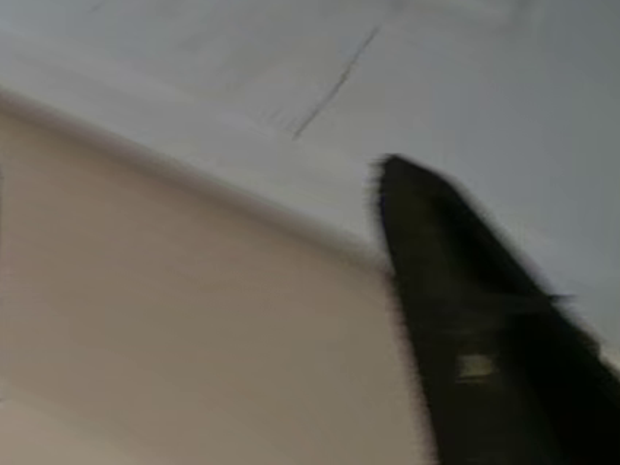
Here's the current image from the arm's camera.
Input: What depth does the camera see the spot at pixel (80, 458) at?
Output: It's roughly 27.3 centimetres from the lens.
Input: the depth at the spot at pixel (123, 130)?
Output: Around 29.3 centimetres.
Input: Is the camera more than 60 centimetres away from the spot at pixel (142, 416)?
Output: No
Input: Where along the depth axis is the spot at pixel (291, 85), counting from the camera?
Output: 27.4 centimetres or so.
